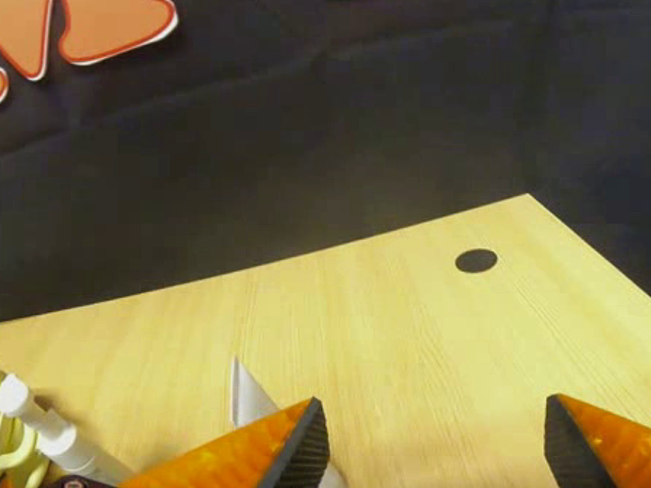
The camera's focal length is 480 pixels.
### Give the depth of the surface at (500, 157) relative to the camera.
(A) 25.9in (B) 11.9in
(A) 25.9in

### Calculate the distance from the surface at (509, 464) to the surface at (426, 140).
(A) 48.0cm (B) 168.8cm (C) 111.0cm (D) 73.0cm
(A) 48.0cm

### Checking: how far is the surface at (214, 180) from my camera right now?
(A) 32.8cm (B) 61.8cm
(B) 61.8cm

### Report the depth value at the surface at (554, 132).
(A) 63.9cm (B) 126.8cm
(A) 63.9cm

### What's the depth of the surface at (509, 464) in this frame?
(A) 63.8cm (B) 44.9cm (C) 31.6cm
(C) 31.6cm

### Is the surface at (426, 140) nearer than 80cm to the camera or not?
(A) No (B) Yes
(B) Yes

